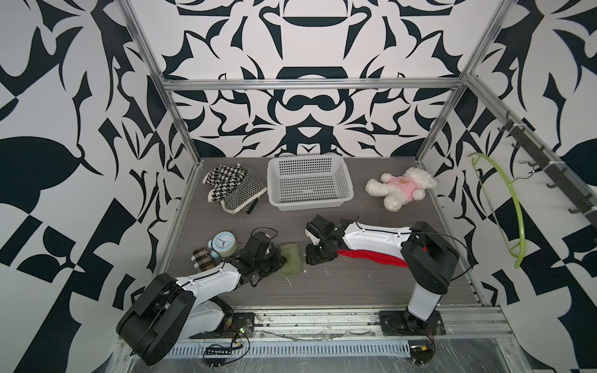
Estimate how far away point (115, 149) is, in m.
0.721
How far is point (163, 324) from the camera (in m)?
0.417
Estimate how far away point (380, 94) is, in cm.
100.0
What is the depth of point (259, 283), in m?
0.845
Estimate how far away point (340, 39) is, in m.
0.825
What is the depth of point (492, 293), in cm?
82.2
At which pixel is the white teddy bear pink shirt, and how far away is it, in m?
(397, 191), 1.006 m
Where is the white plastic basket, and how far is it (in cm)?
(295, 181), 112.0 cm
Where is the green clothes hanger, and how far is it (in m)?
(511, 250), 0.686 m
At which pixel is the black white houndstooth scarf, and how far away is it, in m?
(236, 187), 0.967 m
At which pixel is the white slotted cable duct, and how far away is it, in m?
(196, 350), 0.714 m
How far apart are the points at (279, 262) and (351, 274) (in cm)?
27.9
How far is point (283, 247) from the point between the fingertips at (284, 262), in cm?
6.4
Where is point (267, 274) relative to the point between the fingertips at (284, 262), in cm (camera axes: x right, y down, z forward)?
-4.9, 1.2, -8.7
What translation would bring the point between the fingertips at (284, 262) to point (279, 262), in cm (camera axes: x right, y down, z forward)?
-0.6, -3.4, -10.5
